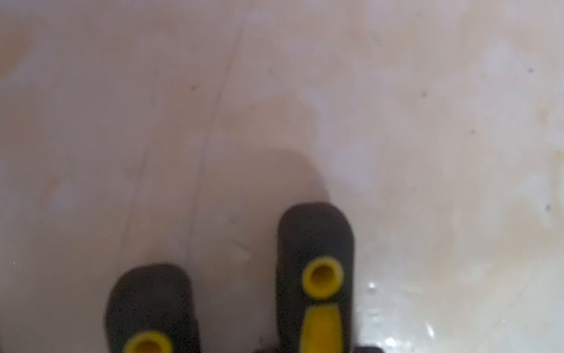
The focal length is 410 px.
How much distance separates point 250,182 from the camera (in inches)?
3.63

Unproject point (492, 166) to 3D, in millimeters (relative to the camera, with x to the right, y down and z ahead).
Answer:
(53, -3, 100)

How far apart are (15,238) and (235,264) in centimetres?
4.4

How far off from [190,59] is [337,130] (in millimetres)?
35

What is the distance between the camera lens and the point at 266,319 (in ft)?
0.329

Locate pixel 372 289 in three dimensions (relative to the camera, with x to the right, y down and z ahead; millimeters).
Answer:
(23, 26, 102)

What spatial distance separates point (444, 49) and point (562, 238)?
60 mm

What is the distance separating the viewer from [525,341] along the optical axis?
0.371 feet

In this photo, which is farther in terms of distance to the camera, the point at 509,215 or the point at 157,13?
the point at 509,215

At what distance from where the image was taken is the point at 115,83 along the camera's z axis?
8.4 centimetres

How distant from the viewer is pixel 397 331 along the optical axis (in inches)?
4.18

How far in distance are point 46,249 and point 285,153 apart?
52mm

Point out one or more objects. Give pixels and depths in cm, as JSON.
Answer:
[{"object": "table", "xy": [546, 27], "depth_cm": 9.3}, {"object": "file", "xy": [314, 257], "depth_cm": 8.0}]

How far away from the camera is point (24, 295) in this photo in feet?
0.299

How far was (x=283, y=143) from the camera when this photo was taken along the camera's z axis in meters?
0.091

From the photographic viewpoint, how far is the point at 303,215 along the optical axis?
0.277ft

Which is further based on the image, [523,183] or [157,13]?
[523,183]
